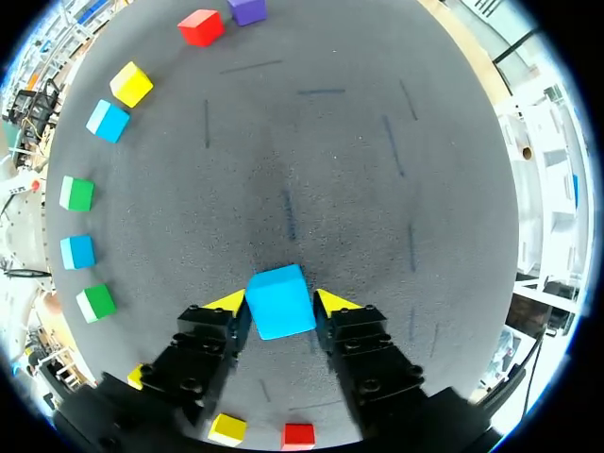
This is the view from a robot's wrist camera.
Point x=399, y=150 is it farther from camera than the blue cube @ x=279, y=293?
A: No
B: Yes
B
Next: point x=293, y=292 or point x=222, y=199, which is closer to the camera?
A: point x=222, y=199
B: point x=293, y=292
B
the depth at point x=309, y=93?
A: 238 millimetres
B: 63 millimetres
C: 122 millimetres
C
